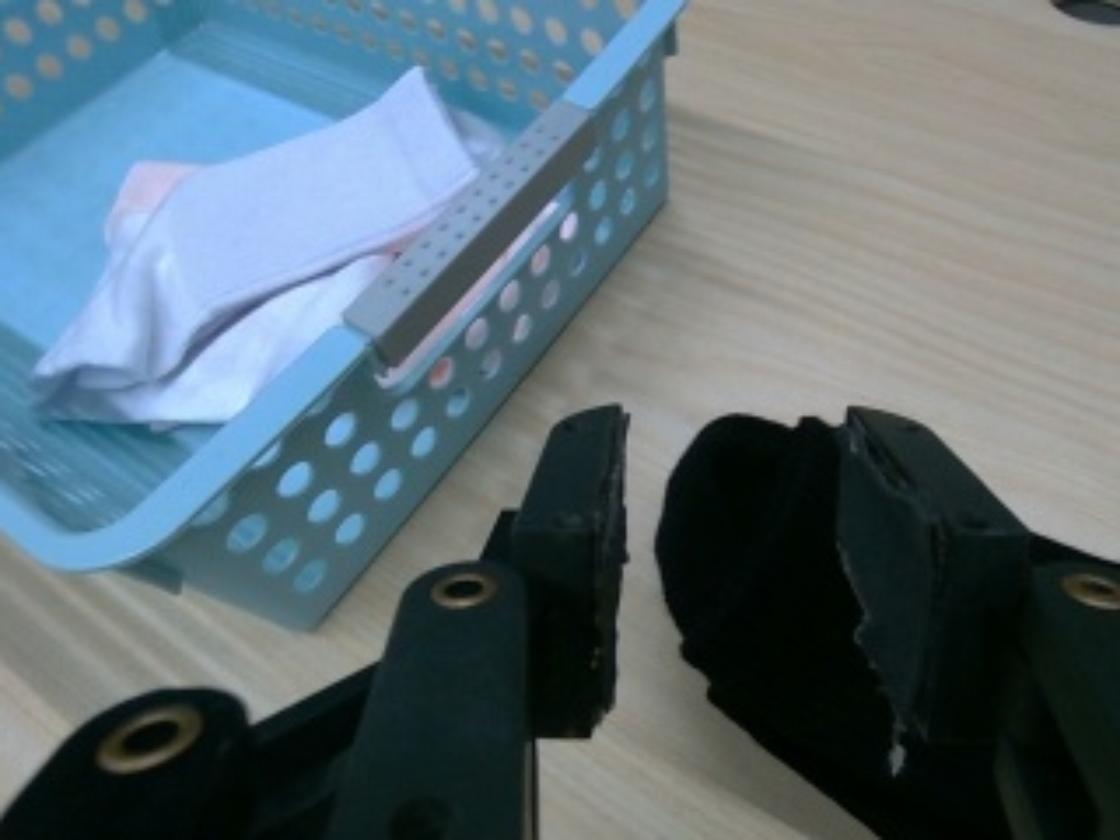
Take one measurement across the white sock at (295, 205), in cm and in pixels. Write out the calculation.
True span ≈ 14.6 cm
Opposite edges: (55, 343), (450, 118)
Apparent span = sqrt((450 - 55)^2 + (343 - 118)^2) = 455 px
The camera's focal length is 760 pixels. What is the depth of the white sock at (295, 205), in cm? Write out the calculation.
Distance = focal length * true span / apparent span = 760 * 14.6 / 455 = 24.4 cm
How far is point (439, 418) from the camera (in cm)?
21.2
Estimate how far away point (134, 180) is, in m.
0.294
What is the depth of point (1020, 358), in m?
0.237
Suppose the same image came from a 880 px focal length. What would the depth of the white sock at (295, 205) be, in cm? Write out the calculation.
Distance = focal length * true span / apparent span = 880 * 14.6 / 455 = 28.2 cm
